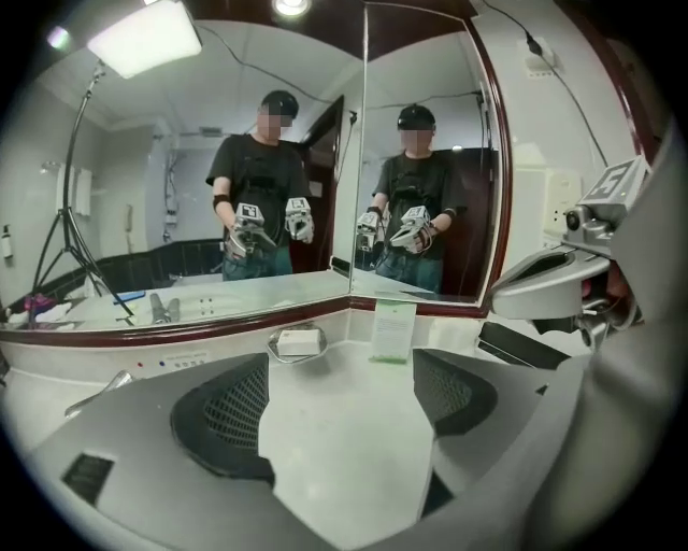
- The white soap bar near (299,341) is how far from the spot at (323,371)? No need to be exact.
- around 12 cm
- Is it the spot at (251,330) or the spot at (331,307) that's farther from the camera?
- the spot at (331,307)
- Please tell me the depth of the white soap bar near (299,341) as seen from the camera. No need to be exact.
- around 25 cm
- Looking at this photo, is the spot at (412,412) farther from the camera than the spot at (341,249)?
- no
